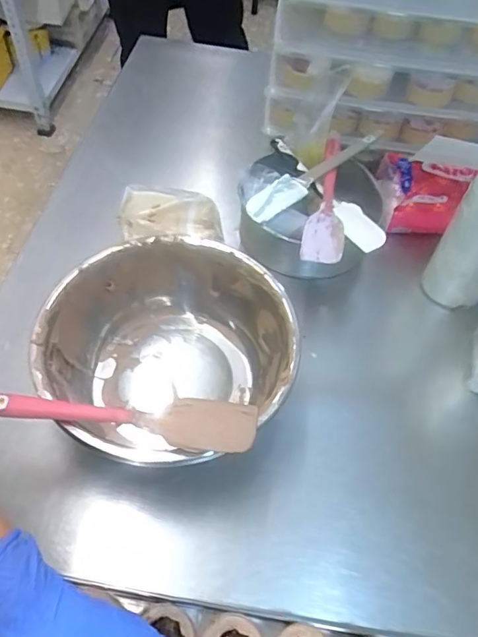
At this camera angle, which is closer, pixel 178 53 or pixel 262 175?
pixel 262 175

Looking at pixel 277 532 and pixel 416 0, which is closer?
pixel 277 532

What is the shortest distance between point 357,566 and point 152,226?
0.480 metres

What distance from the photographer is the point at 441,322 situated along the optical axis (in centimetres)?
71.5

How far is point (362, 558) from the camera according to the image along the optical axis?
0.519m

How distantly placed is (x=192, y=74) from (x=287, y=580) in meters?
0.908

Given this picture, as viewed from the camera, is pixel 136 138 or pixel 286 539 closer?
pixel 286 539

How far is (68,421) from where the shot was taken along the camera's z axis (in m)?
0.467

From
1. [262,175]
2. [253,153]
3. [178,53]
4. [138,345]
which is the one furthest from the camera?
[178,53]

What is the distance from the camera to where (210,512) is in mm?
542

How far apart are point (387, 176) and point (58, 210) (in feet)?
1.685

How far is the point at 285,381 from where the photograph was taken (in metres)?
0.503

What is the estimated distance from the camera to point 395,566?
1.702ft

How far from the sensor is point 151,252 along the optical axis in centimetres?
60.8

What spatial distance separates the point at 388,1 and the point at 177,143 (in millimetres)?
396

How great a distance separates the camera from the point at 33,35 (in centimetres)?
187.7

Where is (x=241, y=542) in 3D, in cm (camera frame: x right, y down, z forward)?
(0.3, 23.1, 52.1)

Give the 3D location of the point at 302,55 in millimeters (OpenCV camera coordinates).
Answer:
(90, -375, 721)

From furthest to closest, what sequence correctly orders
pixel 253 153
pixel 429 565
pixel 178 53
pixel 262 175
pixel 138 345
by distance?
1. pixel 178 53
2. pixel 253 153
3. pixel 262 175
4. pixel 138 345
5. pixel 429 565

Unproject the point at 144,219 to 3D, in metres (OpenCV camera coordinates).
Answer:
(-0.133, -0.139, 0.709)

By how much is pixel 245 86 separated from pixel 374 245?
51.1 centimetres

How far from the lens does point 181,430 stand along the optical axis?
1.499 feet

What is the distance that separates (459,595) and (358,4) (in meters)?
0.714
